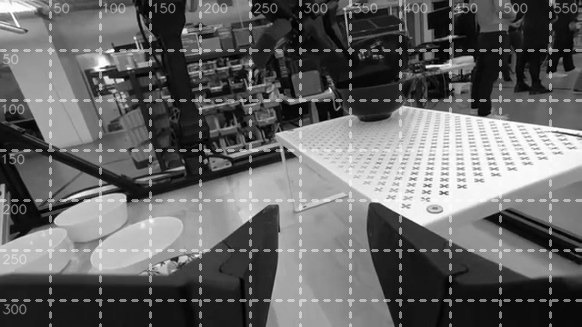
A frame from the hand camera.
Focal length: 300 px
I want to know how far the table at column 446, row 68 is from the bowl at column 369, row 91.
about 2.86 m
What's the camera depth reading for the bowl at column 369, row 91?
about 0.38 m
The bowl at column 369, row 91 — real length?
about 0.08 m
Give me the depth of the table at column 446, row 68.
about 2.77 m
